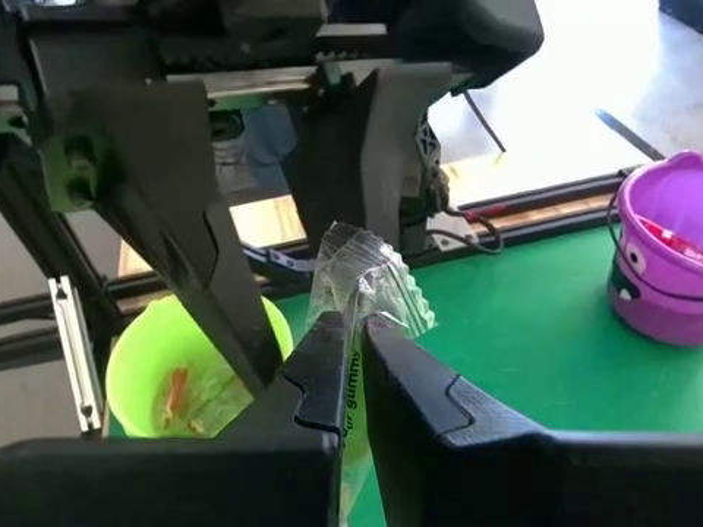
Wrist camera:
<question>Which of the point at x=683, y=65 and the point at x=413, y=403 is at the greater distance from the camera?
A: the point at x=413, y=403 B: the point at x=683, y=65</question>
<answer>B</answer>
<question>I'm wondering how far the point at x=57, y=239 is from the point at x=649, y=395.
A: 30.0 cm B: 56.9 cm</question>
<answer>B</answer>
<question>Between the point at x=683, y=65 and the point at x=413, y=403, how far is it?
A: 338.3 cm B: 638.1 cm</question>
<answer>A</answer>
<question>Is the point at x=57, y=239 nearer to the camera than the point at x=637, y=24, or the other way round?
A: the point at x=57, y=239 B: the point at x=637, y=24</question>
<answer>A</answer>
